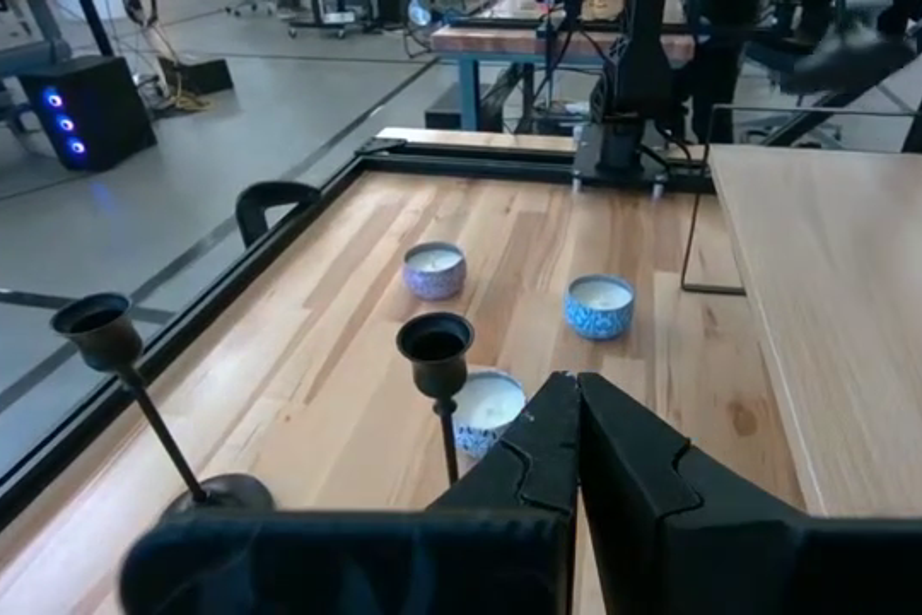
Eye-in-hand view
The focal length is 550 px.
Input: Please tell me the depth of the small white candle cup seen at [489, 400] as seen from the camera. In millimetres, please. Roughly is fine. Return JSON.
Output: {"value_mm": 404}
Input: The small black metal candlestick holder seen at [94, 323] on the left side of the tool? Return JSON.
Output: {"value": true}
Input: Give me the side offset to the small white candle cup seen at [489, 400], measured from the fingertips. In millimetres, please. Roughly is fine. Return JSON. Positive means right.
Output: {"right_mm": -37}
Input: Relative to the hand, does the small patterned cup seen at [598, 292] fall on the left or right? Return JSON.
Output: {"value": "right"}
